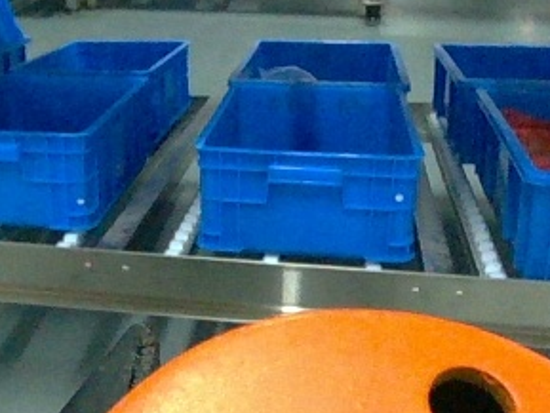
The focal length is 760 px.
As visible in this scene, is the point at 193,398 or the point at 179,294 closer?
the point at 193,398

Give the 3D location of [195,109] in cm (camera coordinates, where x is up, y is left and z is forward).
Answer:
(25.3, 20.9, 196.3)

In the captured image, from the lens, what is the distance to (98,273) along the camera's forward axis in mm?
1131

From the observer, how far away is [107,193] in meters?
1.284

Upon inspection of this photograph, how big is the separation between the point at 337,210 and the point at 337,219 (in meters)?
0.016

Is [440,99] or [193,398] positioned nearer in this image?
[193,398]

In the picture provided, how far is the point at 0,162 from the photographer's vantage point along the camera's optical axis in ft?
3.883

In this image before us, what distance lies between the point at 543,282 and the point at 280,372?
1057 mm

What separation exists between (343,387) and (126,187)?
1.350 meters

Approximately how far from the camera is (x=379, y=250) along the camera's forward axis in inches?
45.04

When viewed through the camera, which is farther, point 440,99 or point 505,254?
point 440,99

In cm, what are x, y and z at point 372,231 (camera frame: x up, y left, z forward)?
(-3.5, -14.0, 113.5)

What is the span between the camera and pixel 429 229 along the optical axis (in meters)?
1.228

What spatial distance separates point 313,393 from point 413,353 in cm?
1.2

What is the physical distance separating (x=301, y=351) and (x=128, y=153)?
1.357 meters

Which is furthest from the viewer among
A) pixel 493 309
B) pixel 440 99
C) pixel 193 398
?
pixel 440 99

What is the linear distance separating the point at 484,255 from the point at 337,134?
43.8cm

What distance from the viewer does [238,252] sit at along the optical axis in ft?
3.813

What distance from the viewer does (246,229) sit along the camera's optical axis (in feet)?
3.774

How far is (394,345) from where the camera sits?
3.41 inches

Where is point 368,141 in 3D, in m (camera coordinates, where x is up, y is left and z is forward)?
(0.129, -0.181, 1.520)

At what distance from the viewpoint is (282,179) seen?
1.101 metres

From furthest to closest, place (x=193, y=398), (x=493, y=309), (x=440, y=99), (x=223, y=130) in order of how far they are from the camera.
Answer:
1. (x=440, y=99)
2. (x=223, y=130)
3. (x=493, y=309)
4. (x=193, y=398)
